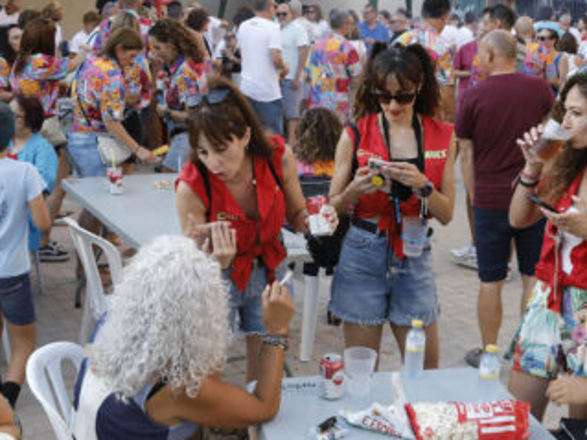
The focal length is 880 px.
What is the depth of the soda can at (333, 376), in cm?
275.2
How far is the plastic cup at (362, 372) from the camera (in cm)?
280.9
